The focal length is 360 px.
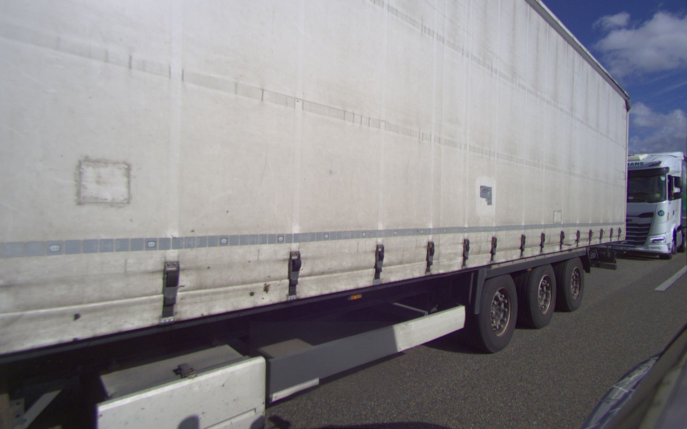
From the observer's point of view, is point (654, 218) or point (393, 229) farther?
point (654, 218)

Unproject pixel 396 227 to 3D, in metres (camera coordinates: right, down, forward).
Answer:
(0.43, 0.12, 2.61)

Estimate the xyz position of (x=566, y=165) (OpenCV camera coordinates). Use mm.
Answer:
(3148, -597, 4908)

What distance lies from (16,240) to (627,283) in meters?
9.93

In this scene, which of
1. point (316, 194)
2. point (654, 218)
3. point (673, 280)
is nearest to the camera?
point (316, 194)

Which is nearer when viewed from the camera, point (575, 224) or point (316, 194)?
point (316, 194)

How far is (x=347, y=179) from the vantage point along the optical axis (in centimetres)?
231

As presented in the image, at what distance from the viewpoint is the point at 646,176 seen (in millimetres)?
13877

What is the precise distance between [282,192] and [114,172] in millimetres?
742

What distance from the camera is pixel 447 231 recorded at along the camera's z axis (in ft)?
9.93

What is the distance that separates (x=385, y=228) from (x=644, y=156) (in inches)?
581

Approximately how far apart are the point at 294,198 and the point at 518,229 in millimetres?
3415

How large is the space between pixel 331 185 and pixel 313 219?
0.99ft

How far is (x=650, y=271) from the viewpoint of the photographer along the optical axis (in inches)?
376

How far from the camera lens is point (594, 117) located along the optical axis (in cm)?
571

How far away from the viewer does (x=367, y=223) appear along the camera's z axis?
7.85 feet

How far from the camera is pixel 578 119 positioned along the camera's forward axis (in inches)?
204

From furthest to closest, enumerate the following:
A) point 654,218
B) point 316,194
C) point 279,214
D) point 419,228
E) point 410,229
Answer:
1. point 654,218
2. point 410,229
3. point 419,228
4. point 316,194
5. point 279,214

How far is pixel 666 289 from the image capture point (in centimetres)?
721

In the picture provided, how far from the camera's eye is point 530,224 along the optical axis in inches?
165

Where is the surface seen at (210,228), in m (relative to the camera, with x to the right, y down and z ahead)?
(-0.59, 0.08, 1.64)

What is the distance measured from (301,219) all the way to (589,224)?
220 inches
